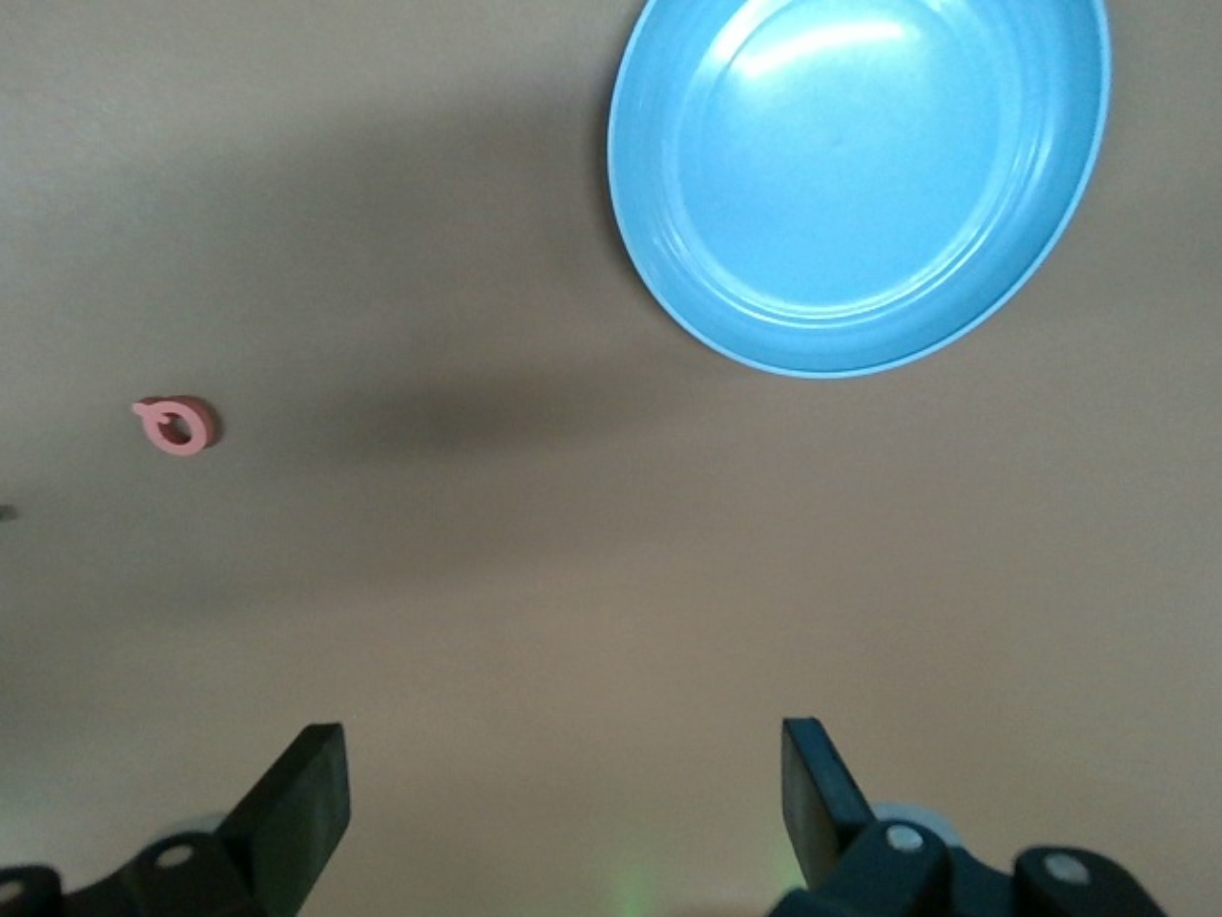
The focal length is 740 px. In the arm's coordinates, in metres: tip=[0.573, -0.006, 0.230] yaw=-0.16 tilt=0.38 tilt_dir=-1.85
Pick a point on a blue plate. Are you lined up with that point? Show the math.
Blue plate: at (846, 176)
Spot straight below the gripper: (609, 361)
Gap right in the image ≈ 0.105 m
Gap up in the image ≈ 0.088 m
Image right, in the arm's axes = (cos(yaw), sin(yaw)) = (cos(-0.16), sin(-0.16)) = (0.987, -0.159)
Image up, in the arm's axes = (-sin(yaw), cos(yaw)) = (0.159, 0.987)
Move = gap right × image right + gap up × image up = 0.105 × (0.987, -0.159) + 0.088 × (0.159, 0.987) = (0.118, 0.070) m
Goal = tip + move = (0.573, -0.006) + (0.118, 0.070) = (0.691, 0.064) m
Distance to move = √(0.118² + 0.070²) = 0.137 m
Lined up (within 0.02 m)? 0.137 ≥ 0.02, so no
